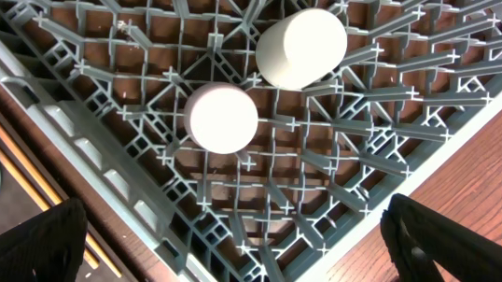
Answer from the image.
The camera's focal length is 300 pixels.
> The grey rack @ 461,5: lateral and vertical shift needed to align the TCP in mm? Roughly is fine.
281 mm to the right and 39 mm up, then it's aligned.
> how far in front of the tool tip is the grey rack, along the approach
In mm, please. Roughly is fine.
Roughly 318 mm.
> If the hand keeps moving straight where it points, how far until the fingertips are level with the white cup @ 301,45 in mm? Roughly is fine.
About 187 mm along the axis.
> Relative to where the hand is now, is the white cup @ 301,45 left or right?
right
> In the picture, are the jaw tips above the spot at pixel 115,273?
Yes.
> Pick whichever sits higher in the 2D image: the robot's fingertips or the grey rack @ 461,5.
In the 2D image, the grey rack @ 461,5 appears higher than the robot's fingertips.
